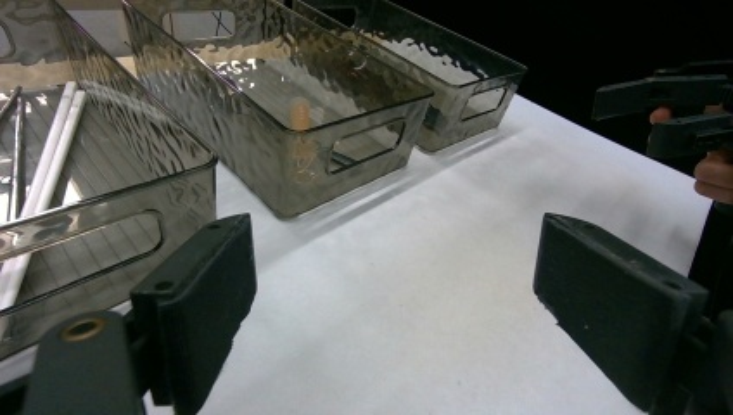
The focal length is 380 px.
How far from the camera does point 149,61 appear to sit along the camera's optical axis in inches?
13.48

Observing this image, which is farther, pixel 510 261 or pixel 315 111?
pixel 315 111

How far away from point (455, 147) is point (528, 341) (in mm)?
230

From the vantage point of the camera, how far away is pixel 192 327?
0.211ft

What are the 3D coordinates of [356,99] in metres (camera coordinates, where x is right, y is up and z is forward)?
(-0.010, 0.112, 0.386)

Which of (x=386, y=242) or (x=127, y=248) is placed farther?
(x=386, y=242)

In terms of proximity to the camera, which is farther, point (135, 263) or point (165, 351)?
point (135, 263)

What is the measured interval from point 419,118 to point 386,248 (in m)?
0.119

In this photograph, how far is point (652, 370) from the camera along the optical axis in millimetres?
67

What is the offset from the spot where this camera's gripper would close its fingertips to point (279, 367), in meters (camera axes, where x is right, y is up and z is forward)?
(-0.055, -0.077, 0.083)

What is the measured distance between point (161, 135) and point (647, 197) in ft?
1.583

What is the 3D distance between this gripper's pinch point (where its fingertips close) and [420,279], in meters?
0.157

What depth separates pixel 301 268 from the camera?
0.248 metres

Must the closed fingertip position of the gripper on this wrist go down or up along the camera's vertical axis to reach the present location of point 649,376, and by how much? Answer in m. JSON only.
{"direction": "down", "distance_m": 0.023}

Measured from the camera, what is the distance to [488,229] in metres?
0.319

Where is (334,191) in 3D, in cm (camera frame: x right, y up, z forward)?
(-2.5, 1.3, 29.7)

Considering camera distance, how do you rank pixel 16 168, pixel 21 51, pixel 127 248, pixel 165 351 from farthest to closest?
1. pixel 21 51
2. pixel 16 168
3. pixel 127 248
4. pixel 165 351

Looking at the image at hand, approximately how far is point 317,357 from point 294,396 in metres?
0.024

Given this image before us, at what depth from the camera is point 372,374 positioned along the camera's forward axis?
0.204 m

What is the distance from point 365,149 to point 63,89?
0.923 feet

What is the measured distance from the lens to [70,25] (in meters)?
0.288

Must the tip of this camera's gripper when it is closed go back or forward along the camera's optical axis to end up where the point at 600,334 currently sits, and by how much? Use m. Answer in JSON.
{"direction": "back", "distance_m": 0.036}

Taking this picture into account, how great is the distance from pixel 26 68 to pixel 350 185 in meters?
0.294

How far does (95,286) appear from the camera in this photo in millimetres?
182

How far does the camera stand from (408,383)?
205 millimetres

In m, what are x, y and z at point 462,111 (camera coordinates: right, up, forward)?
(0.097, 0.098, 0.379)

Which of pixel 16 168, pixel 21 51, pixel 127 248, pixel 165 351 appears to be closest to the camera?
pixel 165 351
